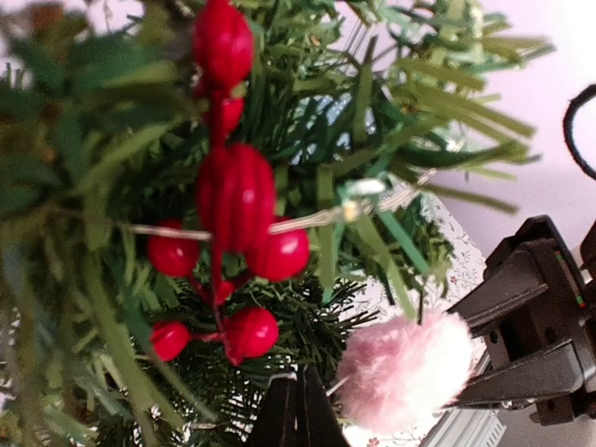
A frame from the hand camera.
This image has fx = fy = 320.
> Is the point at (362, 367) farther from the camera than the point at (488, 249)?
No.
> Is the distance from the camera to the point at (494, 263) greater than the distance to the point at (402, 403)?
Yes.
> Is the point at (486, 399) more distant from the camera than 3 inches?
Yes.
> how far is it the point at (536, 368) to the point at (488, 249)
About 26.5 inches.
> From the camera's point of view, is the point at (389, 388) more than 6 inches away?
No.
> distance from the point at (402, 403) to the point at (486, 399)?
About 1.5 inches.
